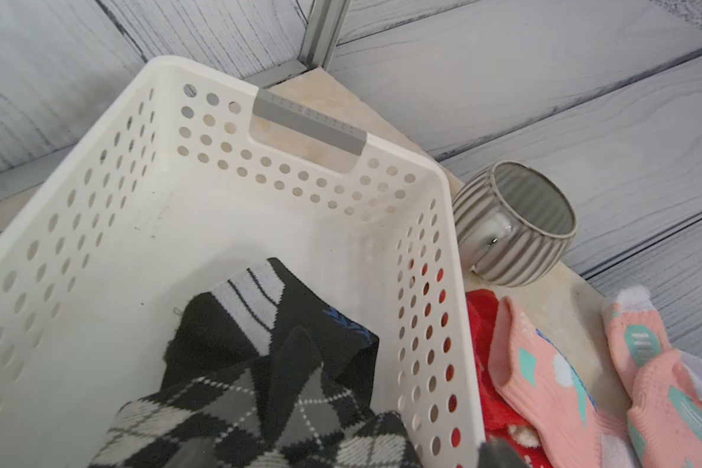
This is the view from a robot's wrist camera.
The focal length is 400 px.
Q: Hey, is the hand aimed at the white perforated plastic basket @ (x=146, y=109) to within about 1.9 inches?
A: no
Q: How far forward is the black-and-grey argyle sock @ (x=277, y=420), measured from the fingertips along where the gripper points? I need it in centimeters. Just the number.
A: 5.7
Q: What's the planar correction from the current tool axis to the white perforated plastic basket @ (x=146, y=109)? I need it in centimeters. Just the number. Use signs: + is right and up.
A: [-11.2, 4.0]
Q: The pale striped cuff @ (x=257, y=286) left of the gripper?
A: yes
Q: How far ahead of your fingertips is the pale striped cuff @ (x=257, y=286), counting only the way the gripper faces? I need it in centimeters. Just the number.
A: 12.8
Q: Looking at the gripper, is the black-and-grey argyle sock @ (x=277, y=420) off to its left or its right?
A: left
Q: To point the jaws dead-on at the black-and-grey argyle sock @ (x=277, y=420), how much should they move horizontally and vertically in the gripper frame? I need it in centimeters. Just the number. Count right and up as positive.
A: [-2.6, -6.3]
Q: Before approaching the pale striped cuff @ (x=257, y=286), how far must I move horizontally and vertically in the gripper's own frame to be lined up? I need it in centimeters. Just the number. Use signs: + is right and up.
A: [-4.5, -4.6]
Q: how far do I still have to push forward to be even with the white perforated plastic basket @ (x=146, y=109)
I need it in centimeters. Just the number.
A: 17.6
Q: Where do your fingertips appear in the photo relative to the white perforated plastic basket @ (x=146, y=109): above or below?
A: below
